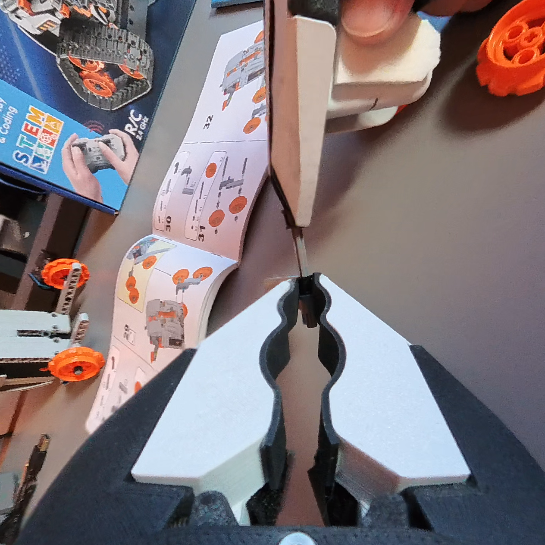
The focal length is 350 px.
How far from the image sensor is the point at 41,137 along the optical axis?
0.333 meters

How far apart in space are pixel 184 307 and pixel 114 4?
0.932 feet

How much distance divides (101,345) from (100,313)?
0.035 m

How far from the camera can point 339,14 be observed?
0.123m

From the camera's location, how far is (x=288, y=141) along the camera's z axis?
0.130 metres

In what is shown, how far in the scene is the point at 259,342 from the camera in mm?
96

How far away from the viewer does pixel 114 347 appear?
31.1cm

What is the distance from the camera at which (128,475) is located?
64 mm

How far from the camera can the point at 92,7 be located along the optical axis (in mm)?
336

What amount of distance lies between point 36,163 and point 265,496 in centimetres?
33.0

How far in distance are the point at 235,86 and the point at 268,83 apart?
0.157m

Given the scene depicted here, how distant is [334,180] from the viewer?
0.665 ft

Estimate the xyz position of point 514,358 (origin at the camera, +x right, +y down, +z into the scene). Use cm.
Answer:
(9.0, 3.2, 11.7)

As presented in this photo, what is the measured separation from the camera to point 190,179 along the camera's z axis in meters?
0.297

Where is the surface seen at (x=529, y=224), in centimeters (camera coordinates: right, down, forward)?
(10.0, -1.8, 12.8)

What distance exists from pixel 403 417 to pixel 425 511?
0.020 meters

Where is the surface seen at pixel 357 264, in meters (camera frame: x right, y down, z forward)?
(0.044, -0.003, 0.176)
